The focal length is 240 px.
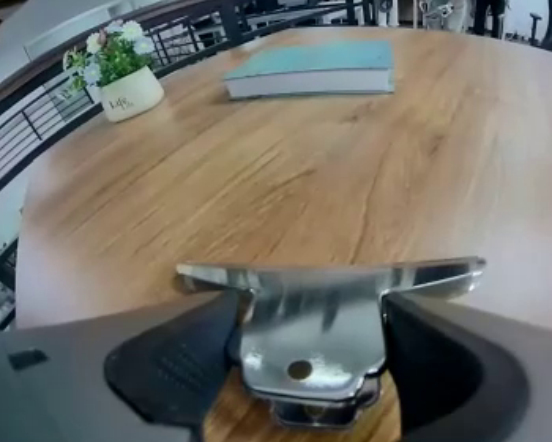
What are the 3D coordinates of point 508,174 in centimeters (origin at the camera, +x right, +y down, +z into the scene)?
(18.5, -3.0, 13.4)

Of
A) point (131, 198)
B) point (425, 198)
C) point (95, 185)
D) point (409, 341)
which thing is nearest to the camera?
point (409, 341)

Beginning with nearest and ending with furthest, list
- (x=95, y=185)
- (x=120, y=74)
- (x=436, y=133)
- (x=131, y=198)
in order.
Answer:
1. (x=436, y=133)
2. (x=131, y=198)
3. (x=95, y=185)
4. (x=120, y=74)

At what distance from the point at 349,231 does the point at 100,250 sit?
0.210 metres

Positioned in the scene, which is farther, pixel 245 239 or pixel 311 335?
pixel 245 239

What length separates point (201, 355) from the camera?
7.4 centimetres

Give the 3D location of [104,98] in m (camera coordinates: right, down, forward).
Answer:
(-0.340, -0.220, 0.376)

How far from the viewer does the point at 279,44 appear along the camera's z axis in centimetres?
56.0

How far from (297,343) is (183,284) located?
100 mm

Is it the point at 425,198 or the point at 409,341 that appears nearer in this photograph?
the point at 409,341

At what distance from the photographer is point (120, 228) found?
20.5 centimetres

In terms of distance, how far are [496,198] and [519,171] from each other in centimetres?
4.7

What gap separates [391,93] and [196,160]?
0.250 m

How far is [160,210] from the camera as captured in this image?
0.677ft

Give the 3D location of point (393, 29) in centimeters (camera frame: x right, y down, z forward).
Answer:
(34.0, -56.2, 50.5)

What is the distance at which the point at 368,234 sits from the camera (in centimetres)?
14.3

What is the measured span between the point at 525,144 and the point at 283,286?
0.832 ft

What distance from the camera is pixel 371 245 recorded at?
0.138 metres

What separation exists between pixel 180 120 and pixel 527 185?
422 millimetres

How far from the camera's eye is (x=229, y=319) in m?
0.090

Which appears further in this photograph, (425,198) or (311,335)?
(425,198)

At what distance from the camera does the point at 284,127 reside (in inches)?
9.77

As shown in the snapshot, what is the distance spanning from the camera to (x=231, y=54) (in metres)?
0.605
